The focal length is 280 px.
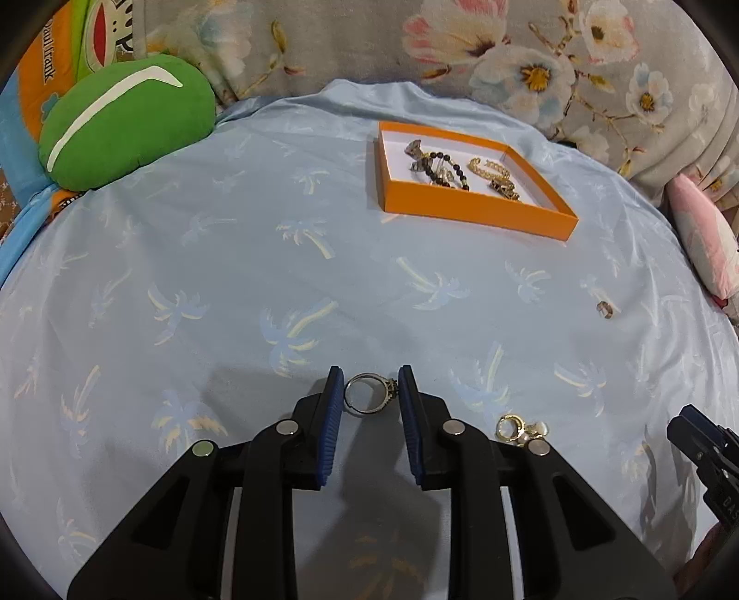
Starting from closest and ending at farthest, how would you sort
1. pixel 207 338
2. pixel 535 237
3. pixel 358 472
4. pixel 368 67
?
1. pixel 358 472
2. pixel 207 338
3. pixel 535 237
4. pixel 368 67

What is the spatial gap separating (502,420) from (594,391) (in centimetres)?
8.1

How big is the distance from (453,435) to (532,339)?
120mm

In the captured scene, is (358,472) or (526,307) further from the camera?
(526,307)

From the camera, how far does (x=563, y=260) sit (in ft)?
0.744

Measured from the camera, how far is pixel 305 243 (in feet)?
0.650

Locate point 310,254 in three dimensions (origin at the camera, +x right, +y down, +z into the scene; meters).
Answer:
(-0.041, -0.032, 0.190)

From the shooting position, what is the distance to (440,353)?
0.148 meters

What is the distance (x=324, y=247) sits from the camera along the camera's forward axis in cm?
19.7

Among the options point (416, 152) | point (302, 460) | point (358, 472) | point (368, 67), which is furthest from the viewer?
point (368, 67)

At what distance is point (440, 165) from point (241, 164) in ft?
0.751

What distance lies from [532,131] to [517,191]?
0.677ft

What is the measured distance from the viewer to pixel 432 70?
381 millimetres

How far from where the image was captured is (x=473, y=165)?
0.328m

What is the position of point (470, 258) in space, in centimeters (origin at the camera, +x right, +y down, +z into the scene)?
(7.8, -3.2, 20.8)

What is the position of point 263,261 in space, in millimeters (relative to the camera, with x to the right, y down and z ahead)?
(-72, -26, 181)

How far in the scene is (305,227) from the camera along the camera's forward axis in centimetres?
21.1

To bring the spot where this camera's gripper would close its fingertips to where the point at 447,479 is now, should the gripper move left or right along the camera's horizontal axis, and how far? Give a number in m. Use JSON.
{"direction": "right", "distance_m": 0.022}

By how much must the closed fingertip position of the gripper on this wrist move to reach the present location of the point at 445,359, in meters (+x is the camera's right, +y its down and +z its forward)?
(0.041, -0.003, 0.016)

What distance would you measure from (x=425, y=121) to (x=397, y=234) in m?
0.291

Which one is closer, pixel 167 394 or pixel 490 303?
pixel 167 394

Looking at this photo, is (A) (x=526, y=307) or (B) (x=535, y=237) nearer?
(A) (x=526, y=307)

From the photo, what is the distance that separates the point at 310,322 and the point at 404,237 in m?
0.105

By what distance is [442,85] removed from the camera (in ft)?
1.330

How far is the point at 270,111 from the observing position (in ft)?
1.304

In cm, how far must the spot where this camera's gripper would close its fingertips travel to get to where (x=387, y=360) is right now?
1.6

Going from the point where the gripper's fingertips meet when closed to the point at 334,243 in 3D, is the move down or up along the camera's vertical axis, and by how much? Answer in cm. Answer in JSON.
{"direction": "up", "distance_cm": 7.6}
